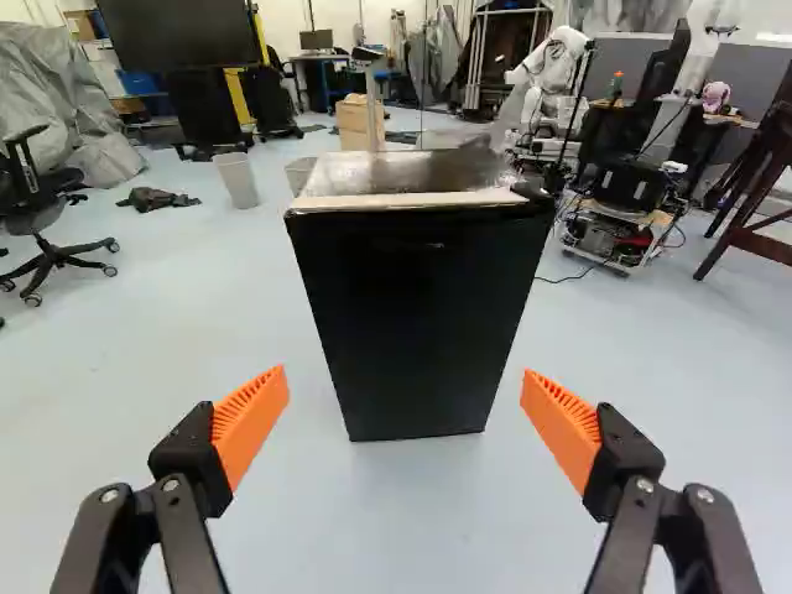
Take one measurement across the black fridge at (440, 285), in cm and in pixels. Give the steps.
Real size ≈ 46.6 cm
Endpoints: (311, 309), (536, 268)
Size in the image = √((536 - 311)² + (309 - 268)²) = 229 px
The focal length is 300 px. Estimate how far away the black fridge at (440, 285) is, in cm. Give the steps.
Distance = focal length · real size / size in the image = 300 · 46.6 / 229 = 61.0 cm
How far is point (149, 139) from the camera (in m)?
4.34
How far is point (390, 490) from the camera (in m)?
0.89
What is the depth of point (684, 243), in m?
2.04
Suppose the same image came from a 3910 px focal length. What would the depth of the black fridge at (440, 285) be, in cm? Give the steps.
Distance = focal length · real size / size in the image = 3910 · 46.6 / 229 = 795.7 cm
